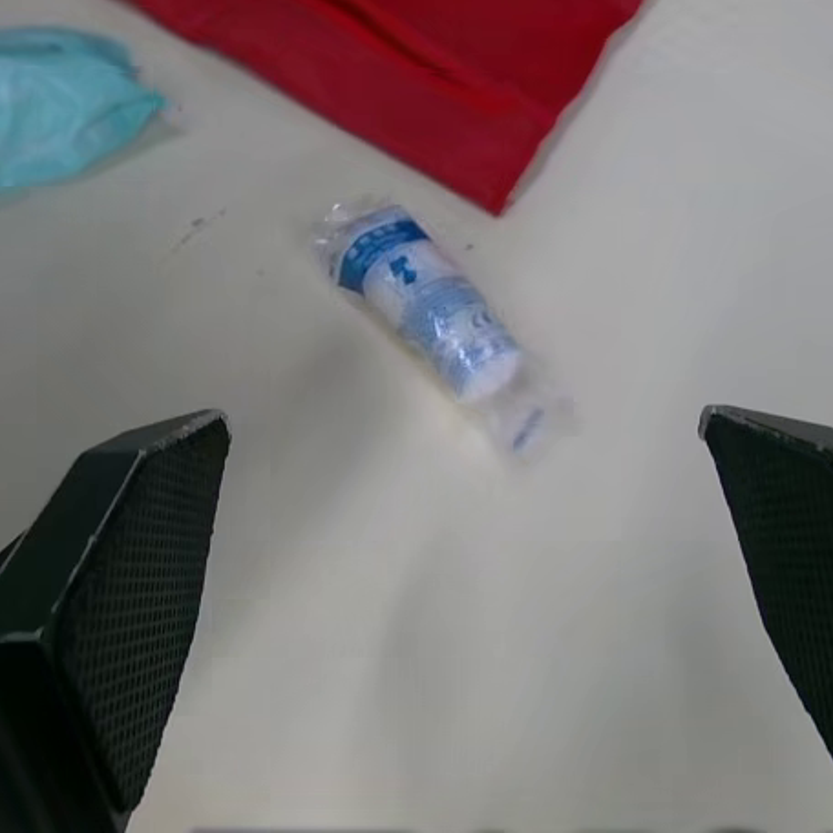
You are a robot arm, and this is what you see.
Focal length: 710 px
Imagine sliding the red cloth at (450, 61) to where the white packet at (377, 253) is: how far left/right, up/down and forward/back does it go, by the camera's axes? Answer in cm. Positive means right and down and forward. (-3.1, +10.0, -7.5)
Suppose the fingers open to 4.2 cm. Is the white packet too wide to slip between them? No
